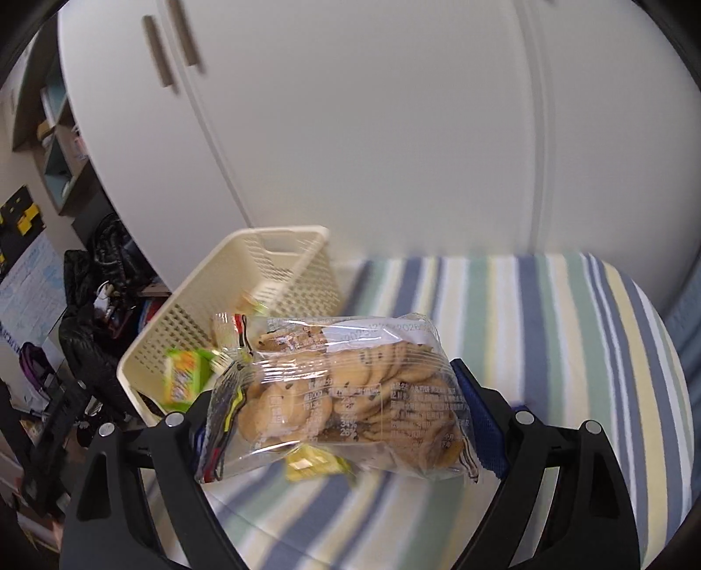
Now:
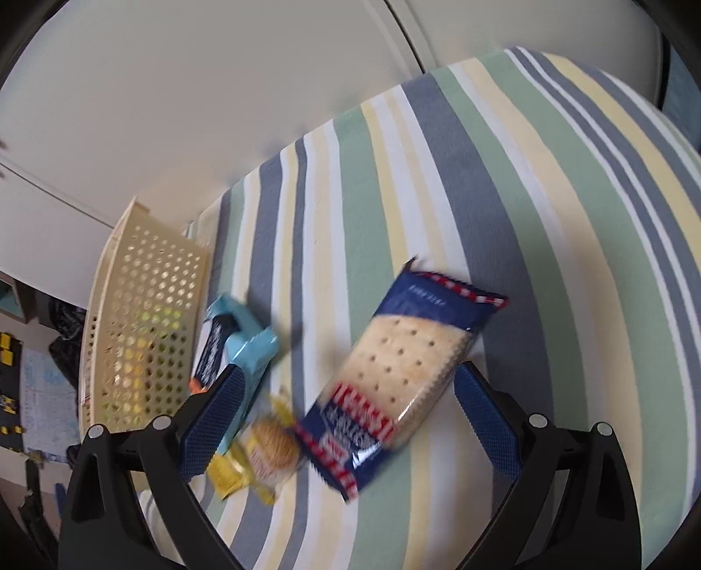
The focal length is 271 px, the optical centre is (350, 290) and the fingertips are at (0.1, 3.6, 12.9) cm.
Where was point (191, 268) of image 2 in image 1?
[330, 304]
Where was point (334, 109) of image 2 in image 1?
[468, 250]
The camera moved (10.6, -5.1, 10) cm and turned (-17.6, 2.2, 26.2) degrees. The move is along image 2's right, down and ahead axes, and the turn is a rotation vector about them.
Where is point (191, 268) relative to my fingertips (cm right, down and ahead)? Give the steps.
In image 1: (330, 304)
Lens distortion: too large to triangulate
Estimated depth ≈ 22.8 cm
Right of the camera ≈ -15.3 cm
Down from the camera ≈ -2.1 cm
Offset = (right, down, depth) − fingertips = (-15.3, -2.1, 22.8) − (0.1, 3.6, 12.9) = (-15.4, -5.7, 9.9) cm
Would closing now pinch that exact spot? no
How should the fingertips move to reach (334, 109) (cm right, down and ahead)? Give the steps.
In image 1: (468, 250)
Lens distortion: too large to triangulate
Estimated depth ≈ 21.4 cm
Right of the camera ≈ -1.6 cm
Down from the camera ≈ -17.0 cm
Offset = (right, down, depth) − fingertips = (-1.6, -17.0, 21.4) − (0.1, 3.6, 12.9) = (-1.7, -20.6, 8.5) cm
Would closing now pinch that exact spot? no
